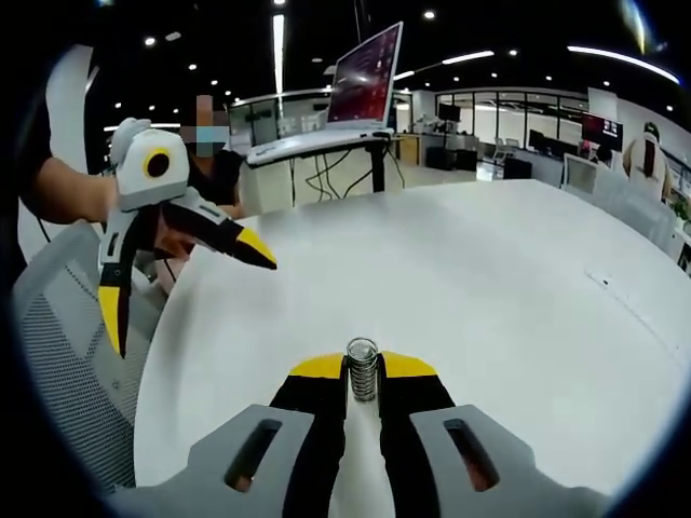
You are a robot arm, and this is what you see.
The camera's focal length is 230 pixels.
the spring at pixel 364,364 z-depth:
11.0 cm
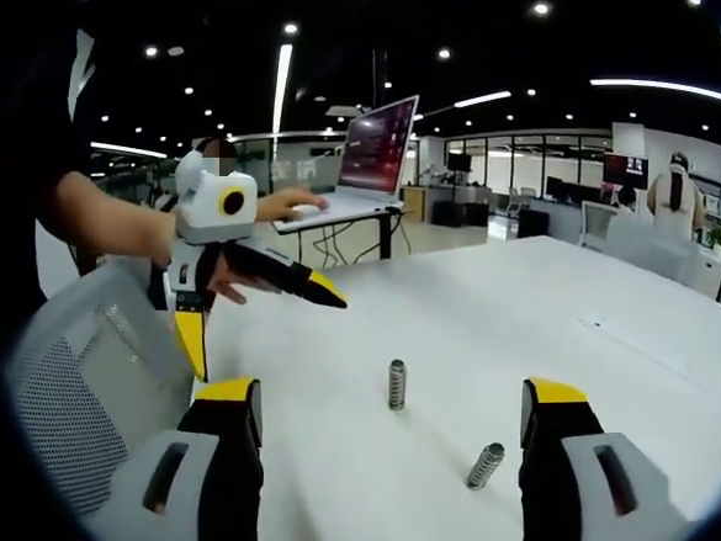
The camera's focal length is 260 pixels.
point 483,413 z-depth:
21.0 cm
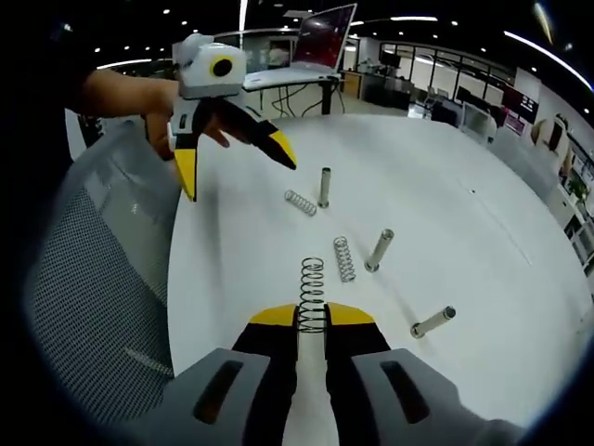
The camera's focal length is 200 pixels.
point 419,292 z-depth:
18.5 cm
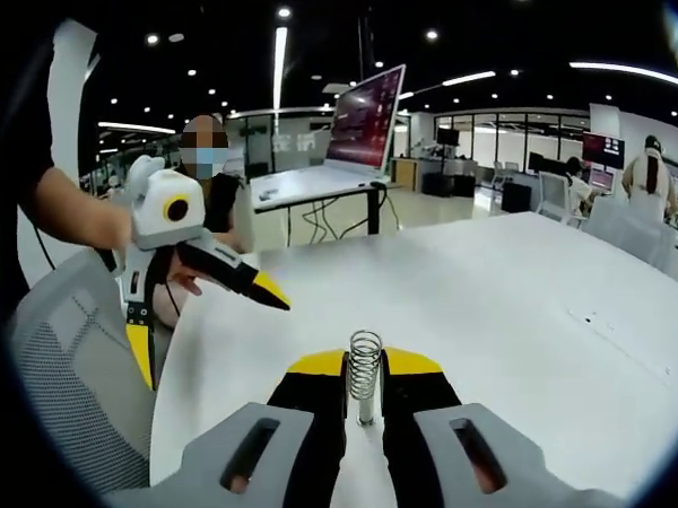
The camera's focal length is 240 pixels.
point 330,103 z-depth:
507.6 cm
